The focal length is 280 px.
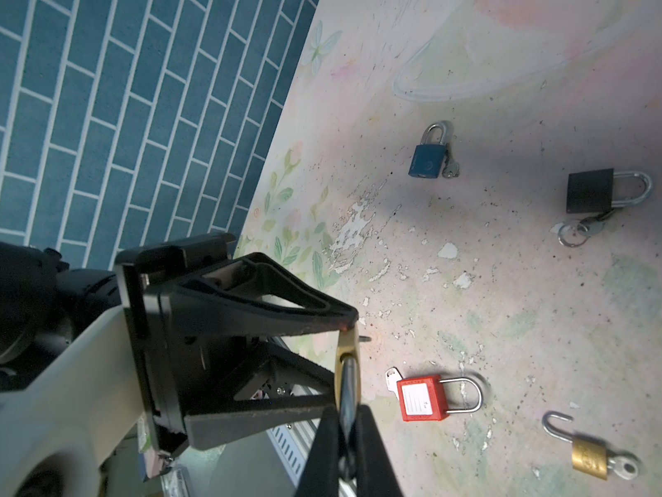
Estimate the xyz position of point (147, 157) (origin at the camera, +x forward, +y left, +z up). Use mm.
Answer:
(577, 362, 166)

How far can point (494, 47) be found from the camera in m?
0.314

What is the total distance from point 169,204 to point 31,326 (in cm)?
53.4

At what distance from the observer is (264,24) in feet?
2.034

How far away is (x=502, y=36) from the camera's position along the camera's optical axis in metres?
0.311

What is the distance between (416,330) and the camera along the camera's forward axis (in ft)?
1.040

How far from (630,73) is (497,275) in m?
0.186

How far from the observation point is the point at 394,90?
1.344ft

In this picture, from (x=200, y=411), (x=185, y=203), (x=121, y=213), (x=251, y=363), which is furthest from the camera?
(x=185, y=203)

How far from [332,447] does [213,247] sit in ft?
0.385

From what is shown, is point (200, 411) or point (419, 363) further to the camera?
point (419, 363)

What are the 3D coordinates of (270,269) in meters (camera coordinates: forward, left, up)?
(0.159, 0.034, -0.012)

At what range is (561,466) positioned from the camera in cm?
20.9

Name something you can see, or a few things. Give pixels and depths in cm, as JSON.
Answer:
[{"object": "black padlock", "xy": [588, 189], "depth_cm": 22.2}, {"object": "blue padlock", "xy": [427, 157], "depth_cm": 33.3}]

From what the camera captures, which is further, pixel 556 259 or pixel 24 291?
pixel 556 259

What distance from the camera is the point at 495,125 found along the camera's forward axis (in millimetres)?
297

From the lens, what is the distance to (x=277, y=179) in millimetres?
602

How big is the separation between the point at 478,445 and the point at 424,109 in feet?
1.189
